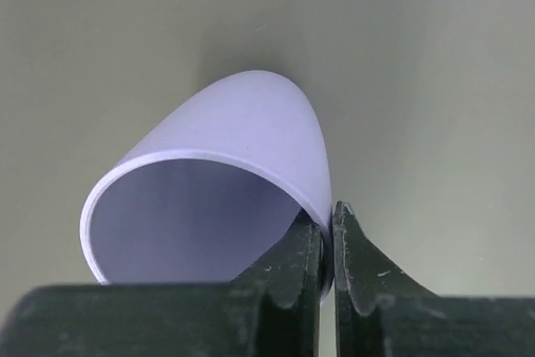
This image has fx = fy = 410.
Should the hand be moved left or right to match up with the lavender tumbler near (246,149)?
I'm going with left.
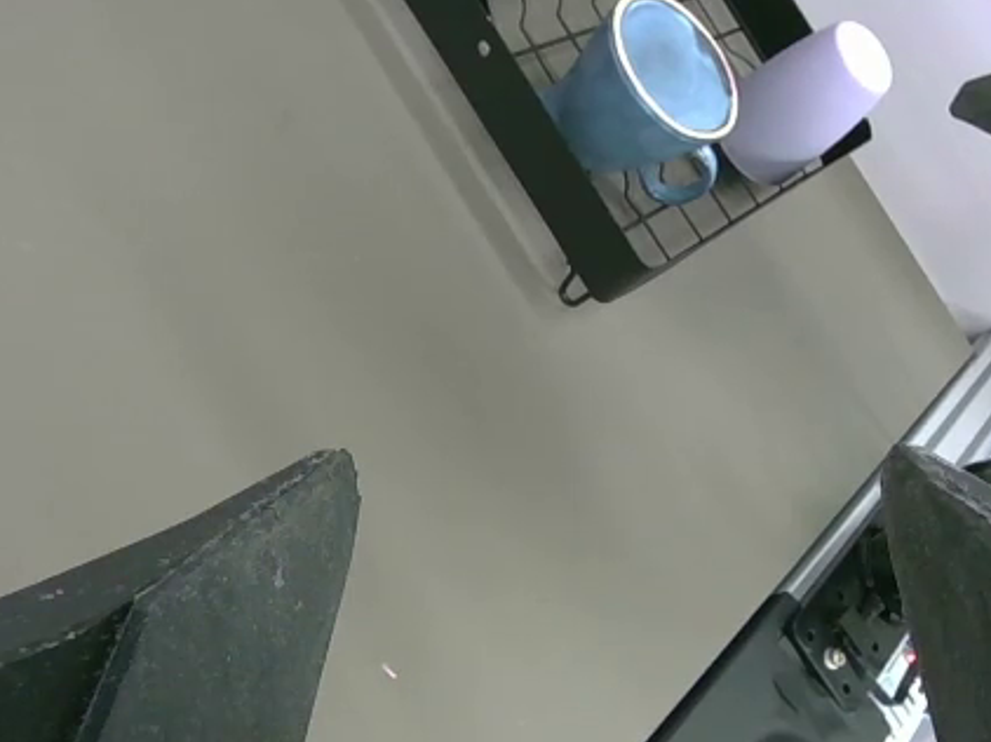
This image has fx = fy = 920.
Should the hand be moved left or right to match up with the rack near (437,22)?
I'm going with left.
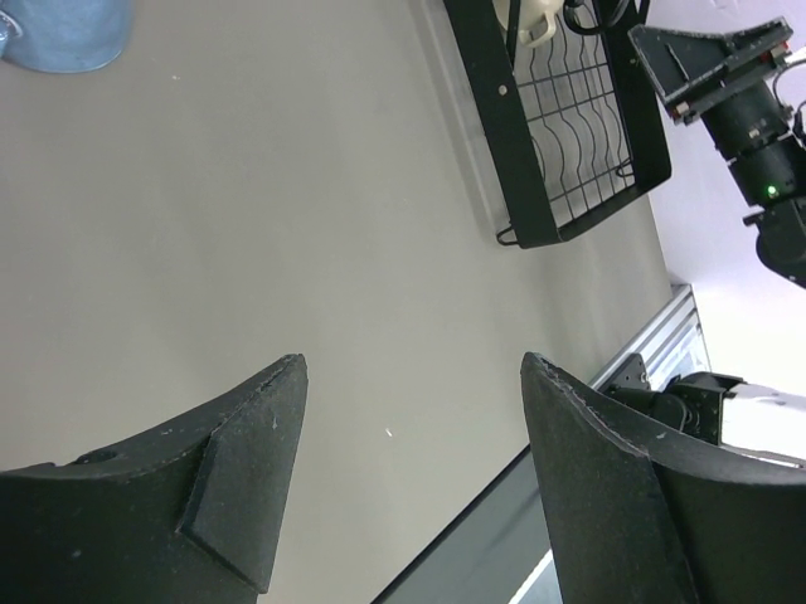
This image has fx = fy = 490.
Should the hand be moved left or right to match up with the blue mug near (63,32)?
I'm going with left.
